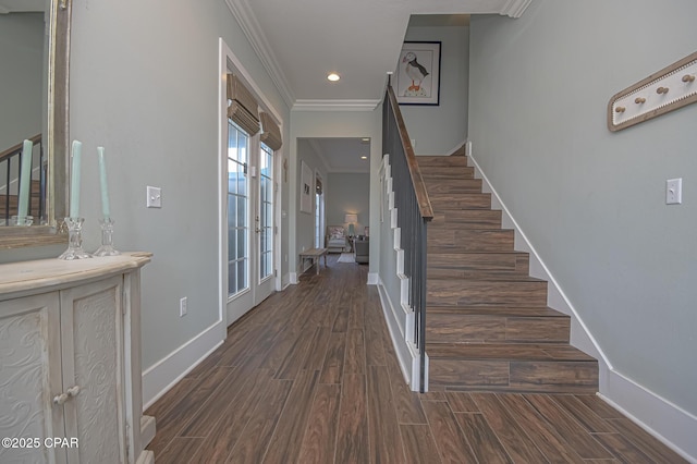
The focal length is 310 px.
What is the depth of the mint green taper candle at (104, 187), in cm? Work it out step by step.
Edge pixels: (100, 146), (107, 219)
Real size ~ 28.7 cm
Size in the image = sqrt((107 - 100)**2 + (219 - 146)**2) = 73 px
Depth = focal length * real size / size in the image = 310 * 28.7 / 73 = 121.9 cm
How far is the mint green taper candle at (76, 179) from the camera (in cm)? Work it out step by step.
Edge pixels: (76, 140), (74, 219)
Real size ~ 27.9 cm
Size in the image = sqrt((76 - 74)**2 + (219 - 140)**2) = 79 px
Depth = focal length * real size / size in the image = 310 * 27.9 / 79 = 109.5 cm
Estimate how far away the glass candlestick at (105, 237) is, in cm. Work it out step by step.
Edge pixels: (106, 218), (106, 256)
Real size ~ 15.1 cm
Size in the image = 256 - 218 = 38 px
Depth = focal length * real size / size in the image = 310 * 15.1 / 38 = 123.2 cm
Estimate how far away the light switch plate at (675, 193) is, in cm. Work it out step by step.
Edge pixels: (674, 178), (674, 204)
Real size ~ 11.9 cm
Size in the image = 204 - 178 = 26 px
Depth = focal length * real size / size in the image = 310 * 11.9 / 26 = 141.9 cm
